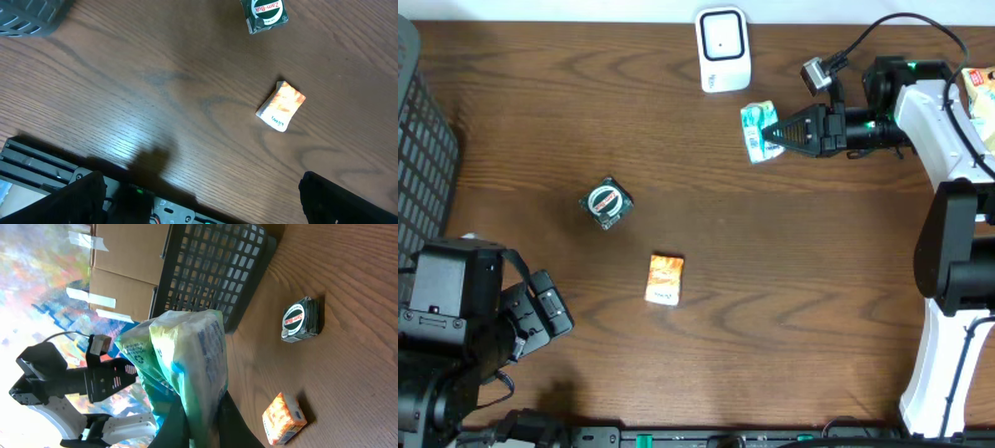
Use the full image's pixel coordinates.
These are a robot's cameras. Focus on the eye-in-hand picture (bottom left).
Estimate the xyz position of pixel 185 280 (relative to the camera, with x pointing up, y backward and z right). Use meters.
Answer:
(0.146, -0.543, -0.033)

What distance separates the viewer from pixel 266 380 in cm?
41.7

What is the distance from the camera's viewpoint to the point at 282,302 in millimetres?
435

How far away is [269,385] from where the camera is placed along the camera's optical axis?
40.5 cm

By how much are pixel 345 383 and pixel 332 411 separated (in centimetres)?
4.0

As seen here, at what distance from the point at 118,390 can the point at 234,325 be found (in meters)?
0.396

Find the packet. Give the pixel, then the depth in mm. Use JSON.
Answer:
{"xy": [186, 361], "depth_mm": 76}

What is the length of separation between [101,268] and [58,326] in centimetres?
39.6

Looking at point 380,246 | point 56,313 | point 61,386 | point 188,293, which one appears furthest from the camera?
point 56,313

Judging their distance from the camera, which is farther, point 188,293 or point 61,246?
point 61,246

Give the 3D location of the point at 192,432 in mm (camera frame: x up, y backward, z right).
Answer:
(-38, -79, -2)

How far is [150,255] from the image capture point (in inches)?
34.17

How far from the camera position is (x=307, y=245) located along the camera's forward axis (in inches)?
15.64

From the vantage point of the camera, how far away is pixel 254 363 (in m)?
0.489

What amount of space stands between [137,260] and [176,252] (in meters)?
0.456

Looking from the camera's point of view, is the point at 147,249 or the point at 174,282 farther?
the point at 147,249

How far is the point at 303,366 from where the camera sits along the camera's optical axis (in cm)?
32.8

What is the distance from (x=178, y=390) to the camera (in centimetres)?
8.3
